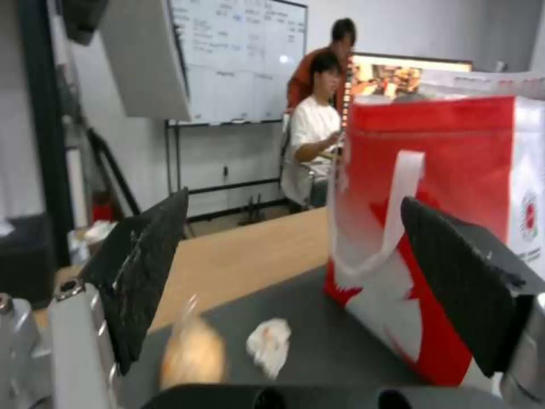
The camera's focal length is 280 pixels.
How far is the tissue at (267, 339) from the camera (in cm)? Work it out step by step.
Actual size ≈ 6.2 cm
Edge pixels: (256, 327), (286, 358)
Size in pixels = √((286 − 256)² + (358 − 327)²) = 43 px
Distance from the camera = focal length × actual size / size in pixels = 280 × 6.2 / 43 = 40.4 cm
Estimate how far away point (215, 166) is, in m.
3.10
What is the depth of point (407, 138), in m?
0.28
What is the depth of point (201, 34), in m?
2.60
